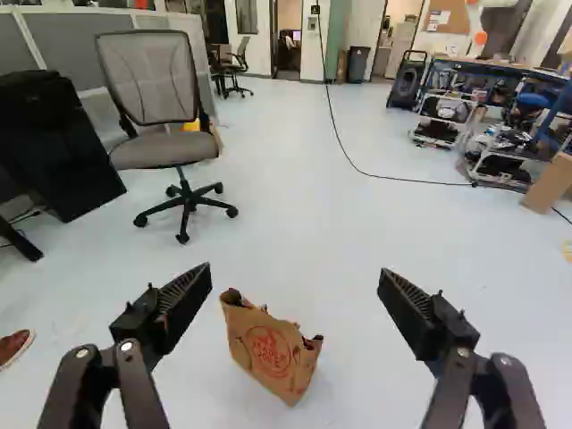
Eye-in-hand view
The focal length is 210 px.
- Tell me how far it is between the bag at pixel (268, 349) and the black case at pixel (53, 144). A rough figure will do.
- The vector from the bag at pixel (268, 349) to the black case at pixel (53, 144) has a length of 5 ft.
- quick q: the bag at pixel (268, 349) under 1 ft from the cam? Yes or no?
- No.
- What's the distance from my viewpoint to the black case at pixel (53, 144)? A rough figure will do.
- The range from the camera to the black case at pixel (53, 144) is 4 ft.
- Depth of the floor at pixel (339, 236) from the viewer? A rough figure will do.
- From where the picture was taken, the floor at pixel (339, 236) is about 5 ft away.
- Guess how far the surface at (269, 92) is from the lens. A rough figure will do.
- The distance from the camera to the surface at (269, 92) is 18 ft.
